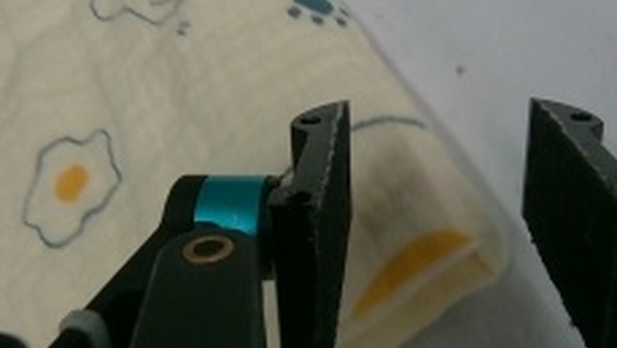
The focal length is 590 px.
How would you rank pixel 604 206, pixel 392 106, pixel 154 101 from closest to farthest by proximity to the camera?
pixel 604 206, pixel 392 106, pixel 154 101

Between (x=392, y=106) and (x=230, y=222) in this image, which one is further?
(x=392, y=106)

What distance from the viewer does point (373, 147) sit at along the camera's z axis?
9.8 centimetres

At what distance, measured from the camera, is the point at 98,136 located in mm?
155

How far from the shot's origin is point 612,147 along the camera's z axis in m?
0.112

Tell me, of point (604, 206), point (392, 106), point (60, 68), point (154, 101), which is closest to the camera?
point (604, 206)

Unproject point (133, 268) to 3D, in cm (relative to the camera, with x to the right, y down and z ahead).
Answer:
(-2.0, 1.1, 7.3)

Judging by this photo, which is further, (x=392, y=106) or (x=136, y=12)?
(x=136, y=12)

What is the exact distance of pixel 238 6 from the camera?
13.8 centimetres

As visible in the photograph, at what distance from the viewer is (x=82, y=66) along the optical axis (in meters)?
0.167

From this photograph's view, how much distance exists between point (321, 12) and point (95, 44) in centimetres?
6.9

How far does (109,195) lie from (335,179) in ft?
0.275

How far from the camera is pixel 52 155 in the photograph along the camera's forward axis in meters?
0.160

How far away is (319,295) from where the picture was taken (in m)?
0.072

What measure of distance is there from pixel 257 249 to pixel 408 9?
0.093 m

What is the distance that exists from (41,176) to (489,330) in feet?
0.380

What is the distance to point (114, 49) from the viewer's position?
6.31 inches

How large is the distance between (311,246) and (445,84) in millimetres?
74

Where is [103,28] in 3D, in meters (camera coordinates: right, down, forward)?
(-0.056, -0.040, 0.166)

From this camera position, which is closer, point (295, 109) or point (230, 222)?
point (230, 222)

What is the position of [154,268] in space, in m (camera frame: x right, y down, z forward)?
(-0.016, 0.010, 0.067)

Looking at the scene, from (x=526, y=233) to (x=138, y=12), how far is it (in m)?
0.113

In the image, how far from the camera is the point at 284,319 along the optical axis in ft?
0.241
